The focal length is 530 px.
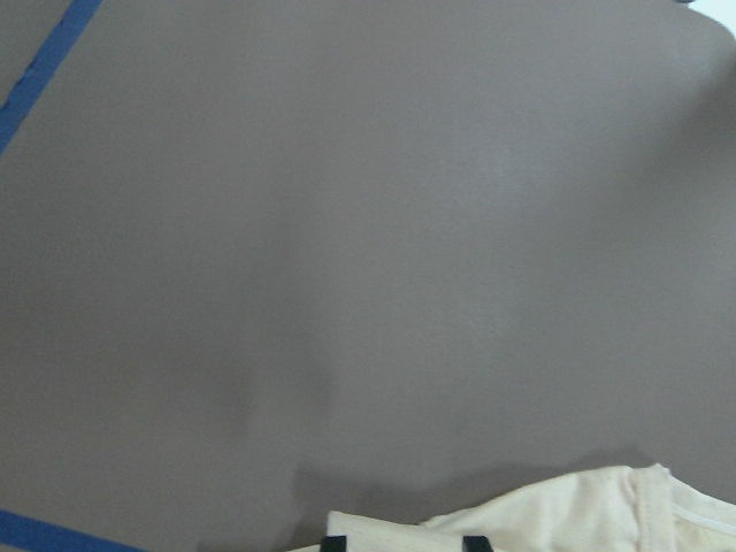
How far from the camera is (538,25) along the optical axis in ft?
1.056

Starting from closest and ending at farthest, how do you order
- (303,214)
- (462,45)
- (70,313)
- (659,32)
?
(70,313) → (303,214) → (462,45) → (659,32)

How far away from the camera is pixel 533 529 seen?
239mm

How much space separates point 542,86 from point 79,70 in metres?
0.240

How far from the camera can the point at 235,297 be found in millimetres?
226

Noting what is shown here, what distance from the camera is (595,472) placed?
25.7 cm

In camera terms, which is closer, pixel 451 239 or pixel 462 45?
pixel 451 239

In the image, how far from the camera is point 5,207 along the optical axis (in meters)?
0.207

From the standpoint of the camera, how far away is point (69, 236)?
212mm

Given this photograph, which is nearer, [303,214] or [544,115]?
[303,214]

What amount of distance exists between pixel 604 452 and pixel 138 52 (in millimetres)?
289

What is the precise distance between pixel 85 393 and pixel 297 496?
3.54 inches

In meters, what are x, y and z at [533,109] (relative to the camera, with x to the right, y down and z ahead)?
(0.093, -0.096, 0.304)

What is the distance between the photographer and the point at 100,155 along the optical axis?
0.223 metres

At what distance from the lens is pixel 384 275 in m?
0.250

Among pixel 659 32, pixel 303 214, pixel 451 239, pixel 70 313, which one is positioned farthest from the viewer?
pixel 659 32

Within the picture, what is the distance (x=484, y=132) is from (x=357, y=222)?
9.3cm

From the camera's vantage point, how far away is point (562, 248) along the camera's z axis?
0.286 metres

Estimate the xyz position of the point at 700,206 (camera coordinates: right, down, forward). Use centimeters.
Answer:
(20.4, -4.5, 32.8)

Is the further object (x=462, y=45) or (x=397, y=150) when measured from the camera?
(x=462, y=45)

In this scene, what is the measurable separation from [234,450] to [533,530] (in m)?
0.137

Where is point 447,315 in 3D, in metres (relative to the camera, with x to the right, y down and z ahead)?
(0.038, 0.017, 0.255)

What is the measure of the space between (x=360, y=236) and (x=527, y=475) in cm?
13.5
